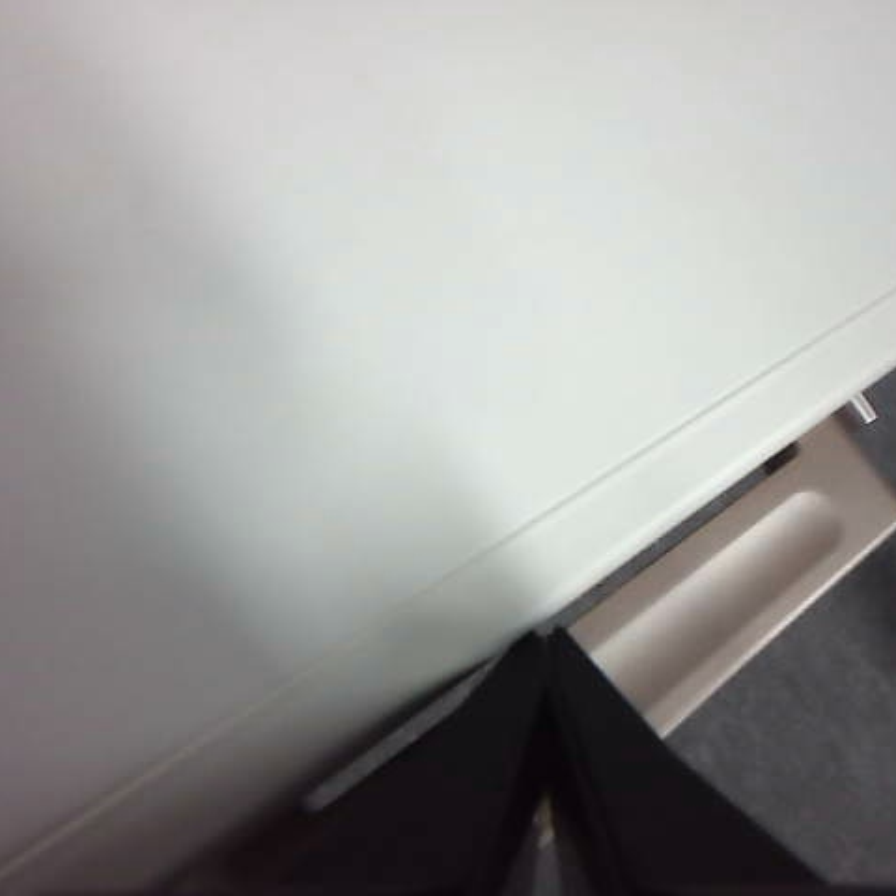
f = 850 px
how far to the handle @ (738, 598) from the fingertips
In mm, please.

I estimate 39 millimetres.

